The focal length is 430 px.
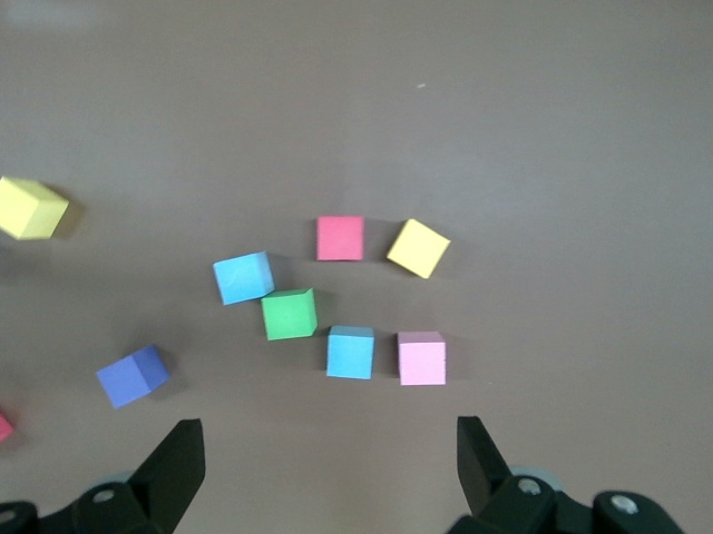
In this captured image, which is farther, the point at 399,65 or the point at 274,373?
the point at 274,373

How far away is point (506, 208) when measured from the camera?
2.053ft

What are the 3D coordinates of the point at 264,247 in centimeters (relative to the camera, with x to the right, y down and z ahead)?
(-14.2, -3.2, 64.9)

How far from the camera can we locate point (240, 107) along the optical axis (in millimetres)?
627

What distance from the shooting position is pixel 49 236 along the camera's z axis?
654 mm

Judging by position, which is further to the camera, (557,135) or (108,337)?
(108,337)

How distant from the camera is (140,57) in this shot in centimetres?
62.6

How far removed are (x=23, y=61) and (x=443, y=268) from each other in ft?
2.279

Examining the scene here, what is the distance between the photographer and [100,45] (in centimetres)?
62.7

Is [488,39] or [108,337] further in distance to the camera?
[108,337]

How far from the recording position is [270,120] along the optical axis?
0.627 metres

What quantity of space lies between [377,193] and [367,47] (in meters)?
0.206

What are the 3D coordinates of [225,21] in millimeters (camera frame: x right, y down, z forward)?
(-192, -356, 615)

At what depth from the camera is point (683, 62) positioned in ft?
1.942

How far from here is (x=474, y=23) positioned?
0.599 meters

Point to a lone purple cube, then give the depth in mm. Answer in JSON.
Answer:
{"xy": [132, 375], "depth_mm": 608}

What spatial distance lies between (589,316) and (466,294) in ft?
0.610

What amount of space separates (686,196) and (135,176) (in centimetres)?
80.7
